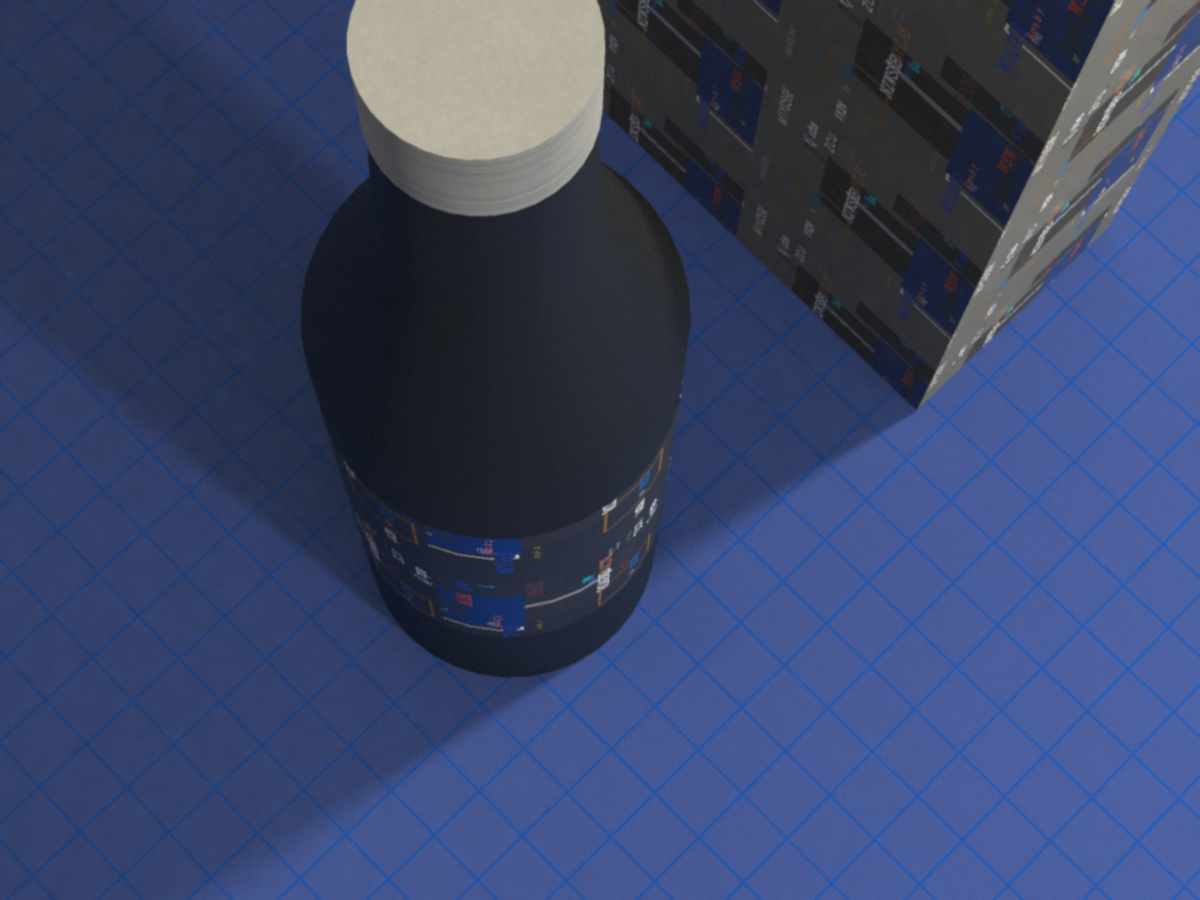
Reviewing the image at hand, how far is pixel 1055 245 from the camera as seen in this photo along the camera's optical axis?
1.558 feet

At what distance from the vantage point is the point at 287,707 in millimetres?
487

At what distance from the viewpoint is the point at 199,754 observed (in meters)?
0.48

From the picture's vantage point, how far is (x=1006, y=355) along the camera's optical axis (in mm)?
511

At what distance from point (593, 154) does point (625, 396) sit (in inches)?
2.36

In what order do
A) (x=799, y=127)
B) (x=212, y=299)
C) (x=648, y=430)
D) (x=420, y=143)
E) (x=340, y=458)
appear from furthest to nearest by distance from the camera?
(x=212, y=299)
(x=799, y=127)
(x=340, y=458)
(x=648, y=430)
(x=420, y=143)

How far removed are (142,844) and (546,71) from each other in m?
0.25

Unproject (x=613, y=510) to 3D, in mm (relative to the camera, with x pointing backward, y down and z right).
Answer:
(-387, 10, 2)

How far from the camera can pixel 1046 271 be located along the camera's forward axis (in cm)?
49.5

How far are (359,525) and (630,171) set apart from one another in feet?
0.41

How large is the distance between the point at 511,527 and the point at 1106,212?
0.601 ft

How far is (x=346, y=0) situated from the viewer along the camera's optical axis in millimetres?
532

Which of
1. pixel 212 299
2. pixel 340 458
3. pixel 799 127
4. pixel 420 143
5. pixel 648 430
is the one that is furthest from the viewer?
pixel 212 299

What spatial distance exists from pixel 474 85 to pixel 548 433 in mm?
82

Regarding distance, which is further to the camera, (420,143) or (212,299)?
(212,299)

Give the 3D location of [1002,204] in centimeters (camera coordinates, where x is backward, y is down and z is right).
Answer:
(-40.1, -4.1, 6.8)

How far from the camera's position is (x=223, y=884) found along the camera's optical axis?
0.48m

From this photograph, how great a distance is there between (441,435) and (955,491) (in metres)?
0.18

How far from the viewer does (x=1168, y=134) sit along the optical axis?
0.53m

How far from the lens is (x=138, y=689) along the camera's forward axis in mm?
487

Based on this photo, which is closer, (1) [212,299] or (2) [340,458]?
(2) [340,458]

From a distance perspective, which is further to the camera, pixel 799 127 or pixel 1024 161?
pixel 799 127

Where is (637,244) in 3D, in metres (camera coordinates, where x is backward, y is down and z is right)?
(-0.342, -0.030, 0.005)
